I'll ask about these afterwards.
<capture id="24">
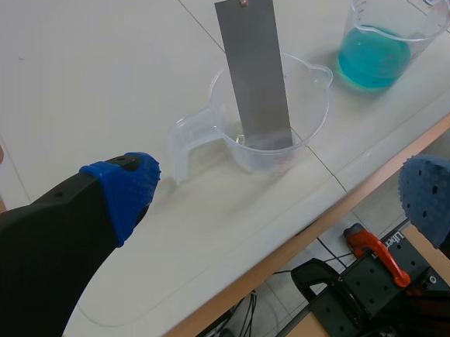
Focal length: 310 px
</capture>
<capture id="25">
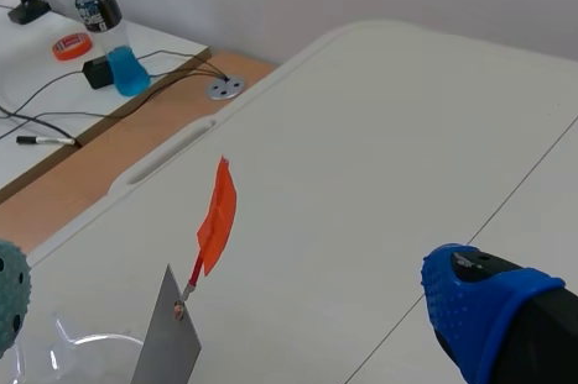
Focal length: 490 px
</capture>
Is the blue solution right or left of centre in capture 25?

left

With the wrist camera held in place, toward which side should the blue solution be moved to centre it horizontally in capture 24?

left

